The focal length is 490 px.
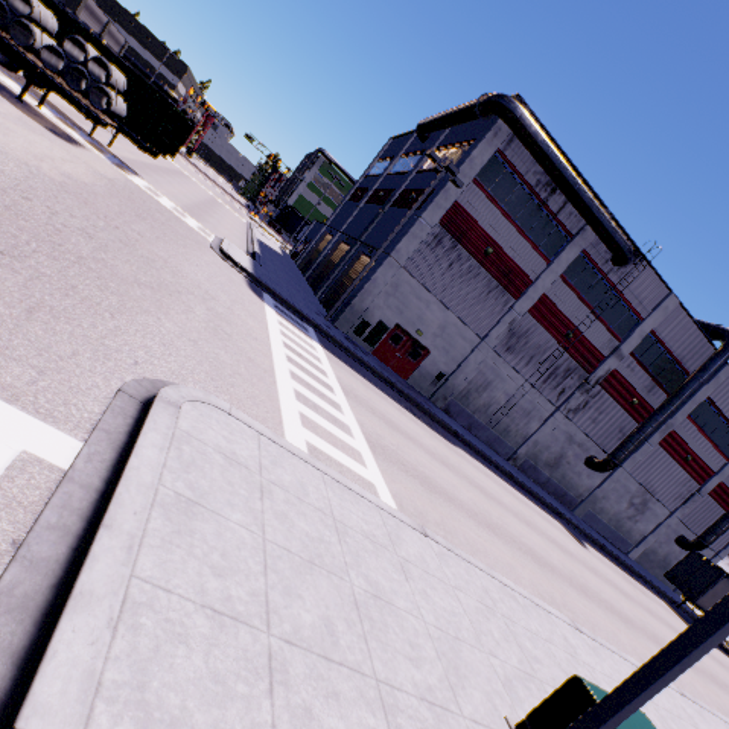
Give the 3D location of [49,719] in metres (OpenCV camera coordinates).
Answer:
(-1.61, 1.81, 2.27)

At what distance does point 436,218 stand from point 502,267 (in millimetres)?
5168

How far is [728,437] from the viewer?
125 feet

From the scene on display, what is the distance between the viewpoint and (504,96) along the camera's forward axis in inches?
1003

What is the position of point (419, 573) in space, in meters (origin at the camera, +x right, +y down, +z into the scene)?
(0.82, 3.17, 7.14)

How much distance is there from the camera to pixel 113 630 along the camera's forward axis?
293 cm

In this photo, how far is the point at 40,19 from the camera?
58.6 ft

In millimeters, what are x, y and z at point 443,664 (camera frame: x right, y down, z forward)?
(922, 3510, 5420)

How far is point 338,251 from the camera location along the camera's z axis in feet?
133

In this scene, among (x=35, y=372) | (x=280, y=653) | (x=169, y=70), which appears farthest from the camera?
(x=169, y=70)

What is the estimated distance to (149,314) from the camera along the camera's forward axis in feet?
30.2

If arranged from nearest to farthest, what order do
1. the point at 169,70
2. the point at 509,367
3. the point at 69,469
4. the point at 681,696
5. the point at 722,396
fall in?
the point at 69,469, the point at 681,696, the point at 509,367, the point at 722,396, the point at 169,70

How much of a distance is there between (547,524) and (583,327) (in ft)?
46.0

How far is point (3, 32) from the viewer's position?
726 inches

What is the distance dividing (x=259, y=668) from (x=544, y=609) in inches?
338

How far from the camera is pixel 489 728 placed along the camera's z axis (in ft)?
16.3

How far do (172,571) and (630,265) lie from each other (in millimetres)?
33668

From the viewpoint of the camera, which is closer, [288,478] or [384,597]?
[384,597]

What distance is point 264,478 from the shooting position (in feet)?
20.3

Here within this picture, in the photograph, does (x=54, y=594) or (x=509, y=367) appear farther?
(x=509, y=367)

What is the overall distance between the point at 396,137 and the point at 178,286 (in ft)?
133

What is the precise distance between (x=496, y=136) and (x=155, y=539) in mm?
27737

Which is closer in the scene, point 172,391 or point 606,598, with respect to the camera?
point 172,391
